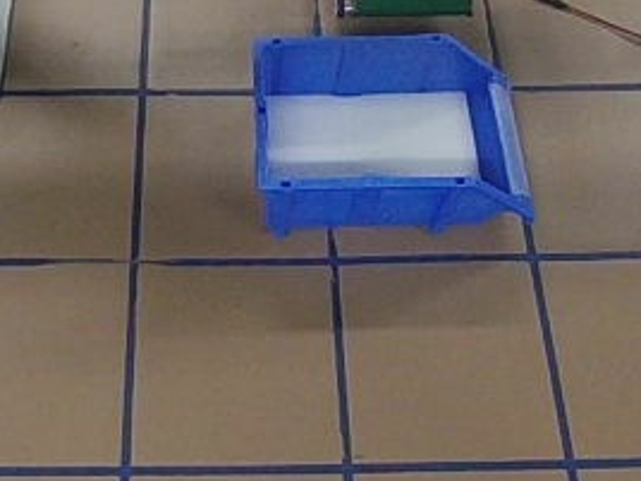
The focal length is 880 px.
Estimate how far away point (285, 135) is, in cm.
111.5
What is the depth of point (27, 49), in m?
1.219
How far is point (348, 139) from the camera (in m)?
1.111
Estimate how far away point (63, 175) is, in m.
1.121
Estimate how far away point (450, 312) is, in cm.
102.7
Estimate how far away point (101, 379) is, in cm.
99.6
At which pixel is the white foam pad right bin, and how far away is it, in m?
(312, 135), 1.114 m
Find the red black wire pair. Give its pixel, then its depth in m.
(551, 3), 1.244 m
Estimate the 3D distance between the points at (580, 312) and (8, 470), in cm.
66.8
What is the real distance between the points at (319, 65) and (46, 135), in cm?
36.5
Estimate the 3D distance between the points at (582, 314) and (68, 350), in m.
0.596
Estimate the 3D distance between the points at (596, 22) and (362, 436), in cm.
66.3
